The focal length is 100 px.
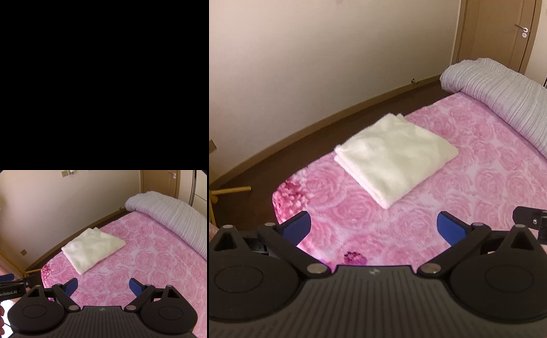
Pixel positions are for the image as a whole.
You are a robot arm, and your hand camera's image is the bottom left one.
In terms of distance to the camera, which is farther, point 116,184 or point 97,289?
point 116,184

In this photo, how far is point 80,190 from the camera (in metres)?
1.102

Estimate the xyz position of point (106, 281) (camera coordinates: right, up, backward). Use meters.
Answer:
(0.018, -0.118, -0.468)

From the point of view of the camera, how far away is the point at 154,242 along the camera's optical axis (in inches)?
22.90

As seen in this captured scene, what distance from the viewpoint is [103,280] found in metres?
0.471

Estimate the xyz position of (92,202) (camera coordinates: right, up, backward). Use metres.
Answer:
(-0.164, 0.872, -1.356)

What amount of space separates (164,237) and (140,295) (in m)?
0.699

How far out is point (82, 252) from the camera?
20.05 inches

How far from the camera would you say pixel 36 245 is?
1174 mm

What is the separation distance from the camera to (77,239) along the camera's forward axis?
576mm

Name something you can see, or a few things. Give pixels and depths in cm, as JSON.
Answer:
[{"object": "pink rose-patterned blanket", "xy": [155, 263], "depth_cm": 49.6}, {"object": "cream fluffy garment", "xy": [93, 248], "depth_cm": 51.8}, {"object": "rolled grey ribbed duvet", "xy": [168, 213], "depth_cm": 57.6}]

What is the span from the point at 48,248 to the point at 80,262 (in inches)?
45.57

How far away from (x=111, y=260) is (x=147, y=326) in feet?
1.638

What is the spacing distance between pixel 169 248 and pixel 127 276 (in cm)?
36.3

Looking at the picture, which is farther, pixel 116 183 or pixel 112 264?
pixel 116 183

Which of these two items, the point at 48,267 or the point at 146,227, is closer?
the point at 48,267

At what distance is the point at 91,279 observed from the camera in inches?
18.80

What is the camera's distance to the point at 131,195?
172.9 cm
